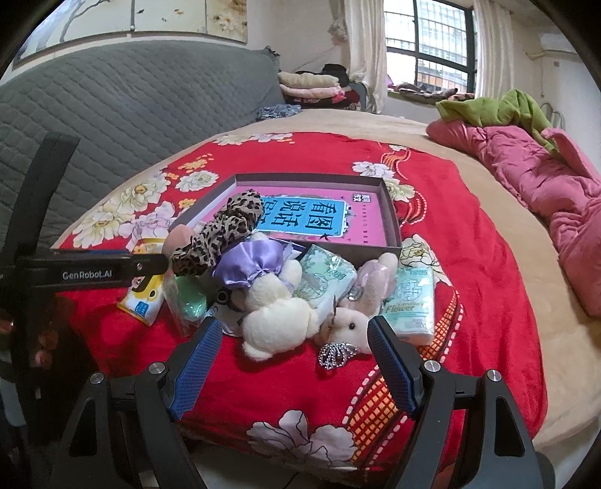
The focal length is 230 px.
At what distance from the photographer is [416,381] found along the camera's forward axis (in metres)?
0.07

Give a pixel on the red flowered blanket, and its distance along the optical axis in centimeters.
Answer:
(469, 225), 32.1 centimeters

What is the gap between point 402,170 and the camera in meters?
0.49

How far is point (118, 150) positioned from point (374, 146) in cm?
81.0

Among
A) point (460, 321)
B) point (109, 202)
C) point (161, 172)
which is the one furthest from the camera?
point (161, 172)

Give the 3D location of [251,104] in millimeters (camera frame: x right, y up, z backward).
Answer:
(-285, 962, -1202)

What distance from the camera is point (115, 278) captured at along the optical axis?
0.377 feet

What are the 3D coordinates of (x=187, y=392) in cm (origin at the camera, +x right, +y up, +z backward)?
(-4.2, -5.2, -7.1)

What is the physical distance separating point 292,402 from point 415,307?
127 millimetres

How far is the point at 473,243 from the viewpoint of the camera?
0.29m

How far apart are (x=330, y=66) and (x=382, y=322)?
2997 millimetres

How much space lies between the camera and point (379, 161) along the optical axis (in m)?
0.54

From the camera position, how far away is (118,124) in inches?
19.18

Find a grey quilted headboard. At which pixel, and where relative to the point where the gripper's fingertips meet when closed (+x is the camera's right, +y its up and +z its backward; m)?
(131, 98), offset (-0.570, 0.586, -0.370)

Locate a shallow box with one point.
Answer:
[390,210]

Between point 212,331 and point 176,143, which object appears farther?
point 176,143

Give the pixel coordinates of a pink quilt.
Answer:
(544, 176)

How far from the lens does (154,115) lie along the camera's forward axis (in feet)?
2.03

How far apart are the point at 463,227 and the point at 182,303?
16.51 inches

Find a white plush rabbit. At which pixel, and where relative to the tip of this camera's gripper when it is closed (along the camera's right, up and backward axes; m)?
(285, 316), offset (-0.010, -0.007, -0.040)

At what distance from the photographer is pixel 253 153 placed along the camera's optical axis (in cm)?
61.4
